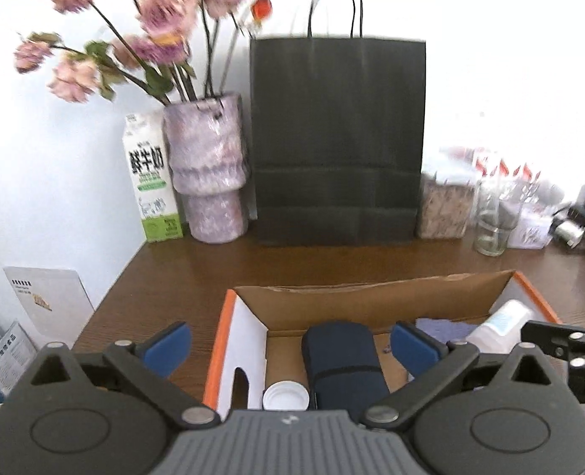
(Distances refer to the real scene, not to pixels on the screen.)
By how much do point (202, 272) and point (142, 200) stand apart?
0.183 meters

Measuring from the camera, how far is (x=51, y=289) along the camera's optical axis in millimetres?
788

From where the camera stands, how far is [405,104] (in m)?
0.401

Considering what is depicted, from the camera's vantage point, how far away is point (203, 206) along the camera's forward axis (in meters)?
0.505

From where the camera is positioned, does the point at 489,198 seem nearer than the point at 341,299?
No

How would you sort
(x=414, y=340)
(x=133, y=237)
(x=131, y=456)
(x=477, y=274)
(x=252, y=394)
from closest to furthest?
(x=131, y=456), (x=414, y=340), (x=252, y=394), (x=477, y=274), (x=133, y=237)

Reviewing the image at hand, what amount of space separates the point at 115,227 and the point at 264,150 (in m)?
0.445

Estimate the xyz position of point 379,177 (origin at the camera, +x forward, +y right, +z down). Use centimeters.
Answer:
(46.0, 13.2, -9.3)

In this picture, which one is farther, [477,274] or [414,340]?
[477,274]

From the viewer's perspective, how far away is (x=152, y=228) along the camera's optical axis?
540 millimetres

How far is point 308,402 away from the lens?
249 millimetres

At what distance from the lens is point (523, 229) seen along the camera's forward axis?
1.505 feet

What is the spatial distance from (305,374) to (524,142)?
592mm

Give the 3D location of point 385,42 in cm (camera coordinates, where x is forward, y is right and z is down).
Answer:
(36.5, 13.0, -27.4)

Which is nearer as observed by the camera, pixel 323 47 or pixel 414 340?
pixel 414 340

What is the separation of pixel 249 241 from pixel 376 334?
0.287 m

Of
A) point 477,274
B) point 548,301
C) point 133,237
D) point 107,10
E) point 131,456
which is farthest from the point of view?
point 133,237

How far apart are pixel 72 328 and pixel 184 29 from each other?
1021mm

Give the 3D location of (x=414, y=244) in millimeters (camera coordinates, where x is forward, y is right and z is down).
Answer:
(505, 206, 11)

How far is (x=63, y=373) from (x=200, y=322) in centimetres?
31.3

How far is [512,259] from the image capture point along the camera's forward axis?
0.445 m

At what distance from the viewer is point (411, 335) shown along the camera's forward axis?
0.112 meters

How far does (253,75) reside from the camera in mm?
405
